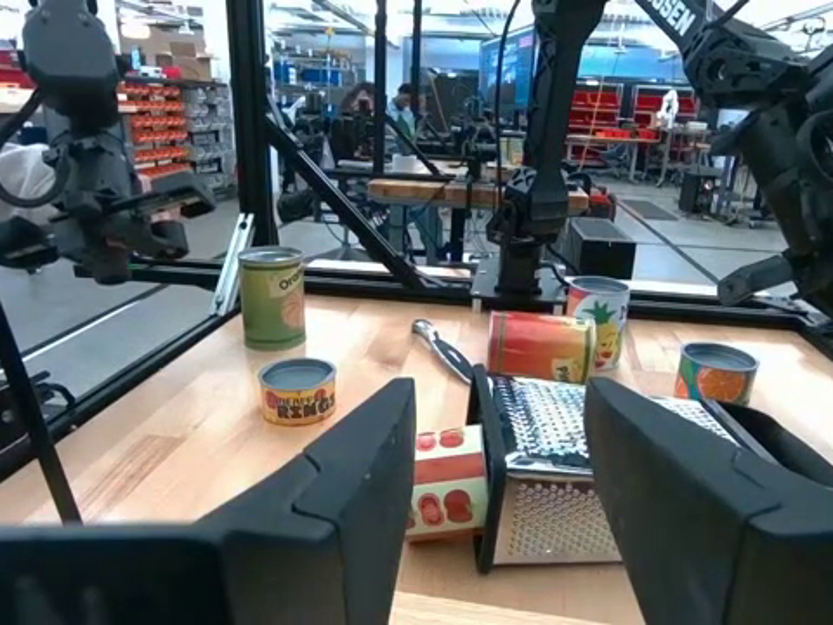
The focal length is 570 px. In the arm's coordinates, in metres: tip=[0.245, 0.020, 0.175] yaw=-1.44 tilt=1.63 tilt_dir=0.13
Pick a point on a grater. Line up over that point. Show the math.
Grater: at (545, 519)
Where the gripper would land: below the picture
Gap right in the picture ≈ 0.045 m
Gap up in the picture ≈ 0.163 m
Picture right, in the arm's axes = (cos(yaw), sin(yaw)) = (cos(-1.44), sin(-1.44)) = (0.130, -0.991)
Picture up, in the arm's axes = (-sin(yaw), cos(yaw)) = (0.991, 0.130)
Move = gap right × picture right + gap up × picture up = 0.045 × (0.130, -0.991) + 0.163 × (0.991, 0.130) = (0.167, -0.023) m
Target = tip + move = (0.245, 0.020) + (0.167, -0.023) = (0.412, -0.003) m
Length of the move = √(0.167² + (-0.023)²) = 0.169 m
Lined up already (within 0.02 m)? 0.169 ≥ 0.02, so no
